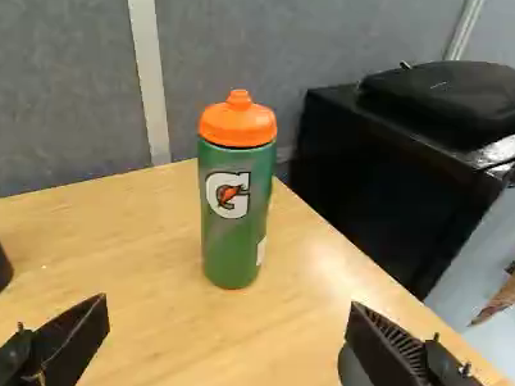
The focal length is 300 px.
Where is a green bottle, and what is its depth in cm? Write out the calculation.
Pixel: (233, 222)
Endpoints: (199, 189), (272, 189)
Span in pixels = 272 − 199 = 73 px
Actual span ≈ 7.1 cm
Distance from the camera = focal length × actual span ÷ span in pixels = 300 × 7.1 ÷ 73 = 29.2 cm
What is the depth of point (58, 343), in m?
0.13
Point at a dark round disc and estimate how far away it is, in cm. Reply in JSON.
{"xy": [355, 382], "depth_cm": 29.1}
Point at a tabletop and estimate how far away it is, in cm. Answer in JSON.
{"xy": [151, 366], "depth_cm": 30.0}
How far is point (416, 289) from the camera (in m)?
0.57
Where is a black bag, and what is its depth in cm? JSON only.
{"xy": [459, 95], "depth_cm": 52.4}
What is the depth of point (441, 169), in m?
0.47
